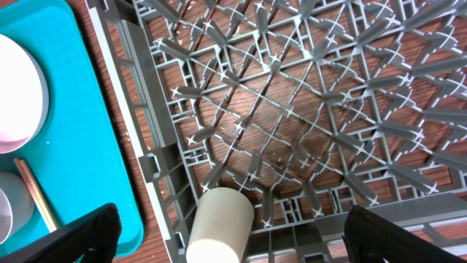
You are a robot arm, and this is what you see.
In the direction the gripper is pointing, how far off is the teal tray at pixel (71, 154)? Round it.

About 25 centimetres along the axis.

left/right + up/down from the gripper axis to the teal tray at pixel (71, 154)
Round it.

Move the gripper 26 centimetres to the left and 12 centimetres down.

